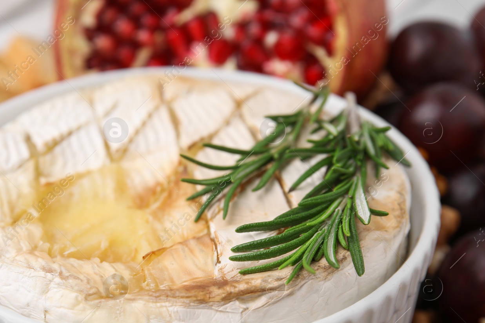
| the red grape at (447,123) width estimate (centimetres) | 2.4 |
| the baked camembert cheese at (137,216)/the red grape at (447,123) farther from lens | red grape |
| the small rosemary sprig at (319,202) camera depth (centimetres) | 19.6 |
